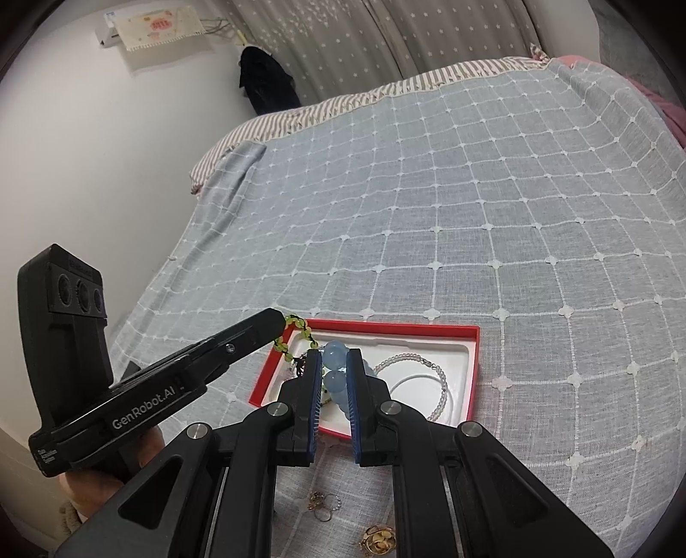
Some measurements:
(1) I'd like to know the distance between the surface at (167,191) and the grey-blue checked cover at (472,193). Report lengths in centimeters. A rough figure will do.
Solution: 187 centimeters
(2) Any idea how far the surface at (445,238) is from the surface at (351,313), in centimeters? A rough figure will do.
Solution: 16 centimeters
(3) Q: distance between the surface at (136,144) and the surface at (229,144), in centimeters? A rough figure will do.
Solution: 106 centimeters
